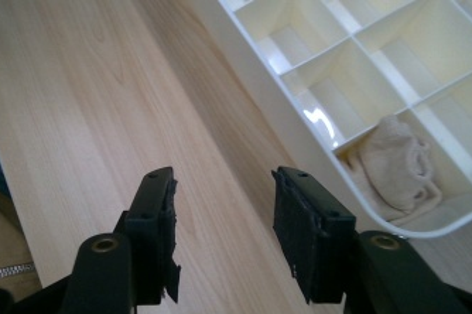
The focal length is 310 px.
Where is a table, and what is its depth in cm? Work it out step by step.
Location: (77, 106)
Opposite edges: (19, 213), (267, 127)
Size in pixels = √((267 − 19)² + (213 − 127)²) = 262 px
Real size ≈ 21.2 cm
Depth = focal length × real size ÷ size in pixels = 310 × 21.2 ÷ 262 = 25.1 cm
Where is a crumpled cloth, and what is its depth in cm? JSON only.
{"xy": [399, 166], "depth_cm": 17.6}
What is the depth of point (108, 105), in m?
0.262
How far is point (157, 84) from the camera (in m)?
0.260
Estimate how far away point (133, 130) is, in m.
0.253
